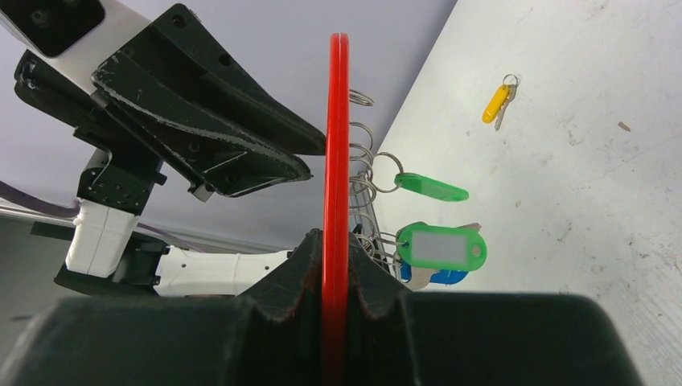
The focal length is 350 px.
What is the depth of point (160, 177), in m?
0.330
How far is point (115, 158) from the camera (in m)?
0.291
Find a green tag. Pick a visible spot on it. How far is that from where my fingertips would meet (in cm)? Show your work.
Where the fingertips would meet: at (331, 235), depth ≈ 14.9 cm
Green tag: at (437, 247), depth ≈ 18.1 cm
Forward = object depth − fingertip depth = 18.1 − 14.9 = 3.2 cm
Right of the fingertips ≈ 5.4 cm
Down from the fingertips ≈ 1.0 cm
Straight-line distance = √(forward² + right² + down²) = √(3.2² + 5.4² + 1.0²) = 6.4 cm
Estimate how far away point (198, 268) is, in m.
0.509
